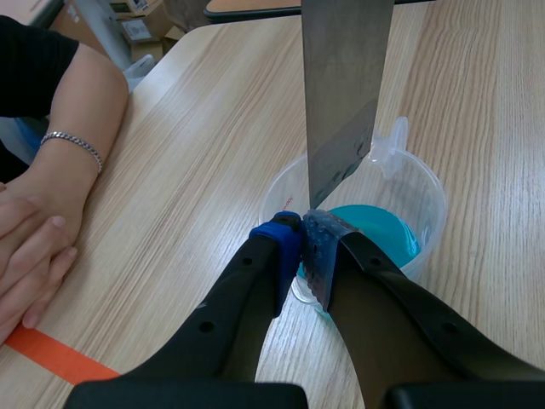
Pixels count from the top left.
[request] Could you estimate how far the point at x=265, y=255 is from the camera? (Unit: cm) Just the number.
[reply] 9.3
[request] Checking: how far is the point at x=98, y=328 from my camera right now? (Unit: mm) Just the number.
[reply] 269
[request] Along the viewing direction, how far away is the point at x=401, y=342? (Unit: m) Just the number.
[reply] 0.072
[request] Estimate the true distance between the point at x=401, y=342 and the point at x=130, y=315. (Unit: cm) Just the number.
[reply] 24.9
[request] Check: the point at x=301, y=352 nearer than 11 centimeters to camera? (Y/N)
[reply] N.
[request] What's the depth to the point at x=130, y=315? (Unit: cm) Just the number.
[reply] 26.8
